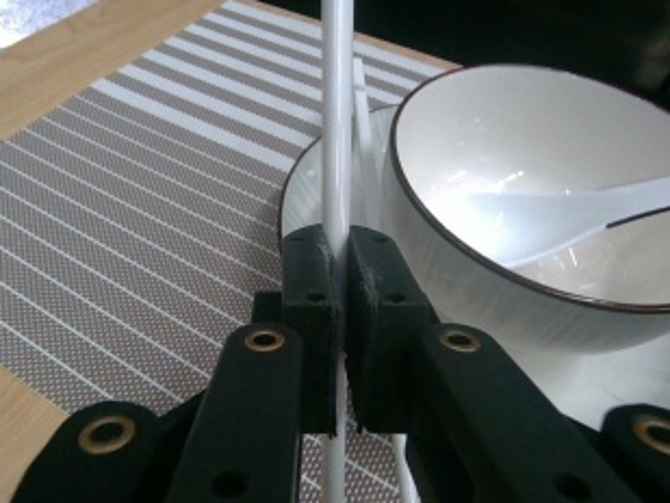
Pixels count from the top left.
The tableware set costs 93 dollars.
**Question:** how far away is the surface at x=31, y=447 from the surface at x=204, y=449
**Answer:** 14.0 centimetres.

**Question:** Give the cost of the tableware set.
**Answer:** 93 dollars

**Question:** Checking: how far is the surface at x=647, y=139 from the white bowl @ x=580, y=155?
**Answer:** 2.2 centimetres.

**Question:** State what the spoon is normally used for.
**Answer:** Scooping and eating food

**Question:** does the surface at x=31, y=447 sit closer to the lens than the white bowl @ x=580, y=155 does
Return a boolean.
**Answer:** True

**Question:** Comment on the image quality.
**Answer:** The image is a little soft and grainy, with bright glare inside the bowl.

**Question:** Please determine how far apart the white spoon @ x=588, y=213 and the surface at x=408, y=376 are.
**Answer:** 12.9 centimetres.

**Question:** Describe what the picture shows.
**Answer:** A black gripper holds a thin white stick over a striped placemat, next to a white bowl with a dark rim and a white spoon inside.

